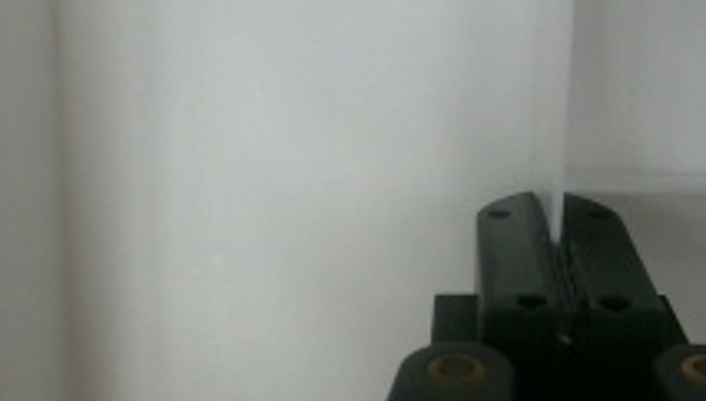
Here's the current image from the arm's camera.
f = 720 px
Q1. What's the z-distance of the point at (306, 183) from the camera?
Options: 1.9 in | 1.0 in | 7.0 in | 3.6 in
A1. 7.0 in

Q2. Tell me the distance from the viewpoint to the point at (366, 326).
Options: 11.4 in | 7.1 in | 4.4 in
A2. 7.1 in

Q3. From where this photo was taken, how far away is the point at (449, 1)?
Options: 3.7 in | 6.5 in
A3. 6.5 in

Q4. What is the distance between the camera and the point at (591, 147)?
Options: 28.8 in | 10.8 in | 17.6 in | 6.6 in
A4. 6.6 in

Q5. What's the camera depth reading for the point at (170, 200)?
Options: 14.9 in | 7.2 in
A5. 7.2 in

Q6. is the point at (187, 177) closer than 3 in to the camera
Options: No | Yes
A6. No

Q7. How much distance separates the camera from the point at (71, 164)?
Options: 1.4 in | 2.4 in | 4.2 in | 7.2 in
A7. 7.2 in

